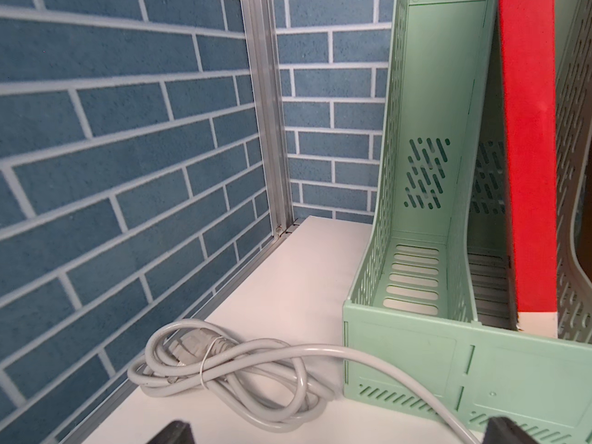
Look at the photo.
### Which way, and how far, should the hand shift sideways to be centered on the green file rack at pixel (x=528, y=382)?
11.4 centimetres to the right

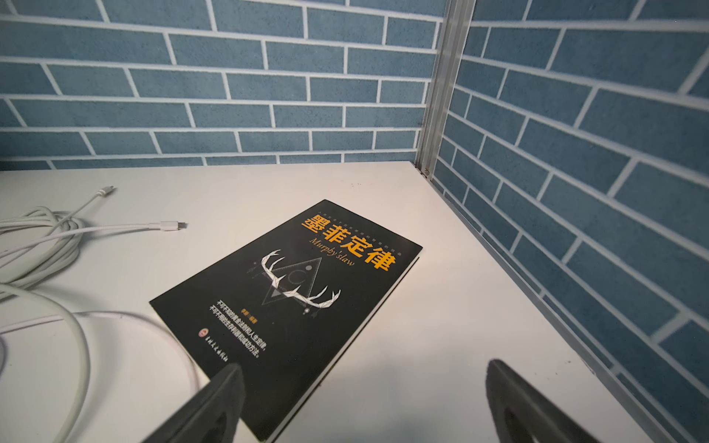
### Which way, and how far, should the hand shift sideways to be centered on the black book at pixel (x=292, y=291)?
6.0 centimetres to the left

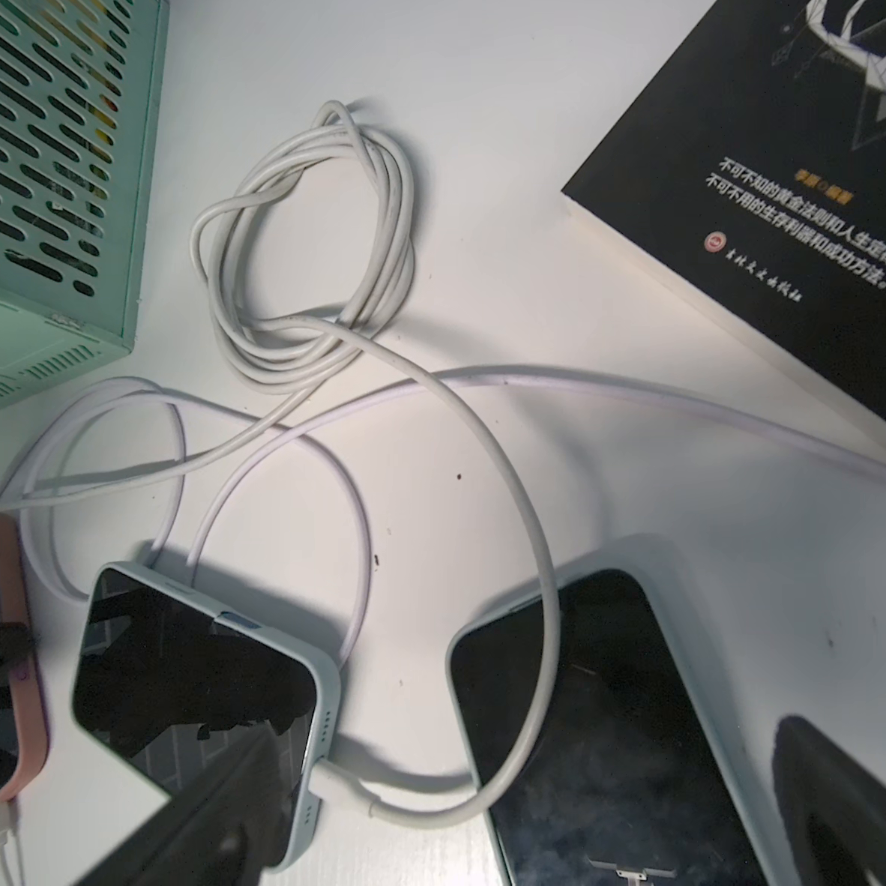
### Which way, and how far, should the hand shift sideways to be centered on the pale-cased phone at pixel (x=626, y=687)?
3.2 centimetres to the right

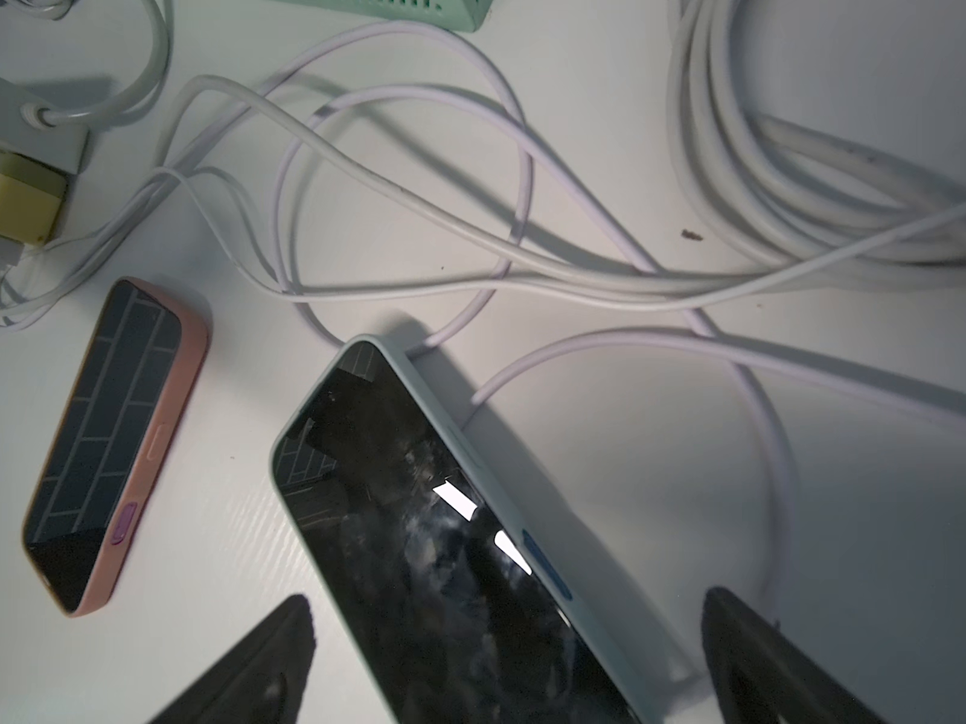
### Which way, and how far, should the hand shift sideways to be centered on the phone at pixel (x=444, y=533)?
1.7 centimetres to the left

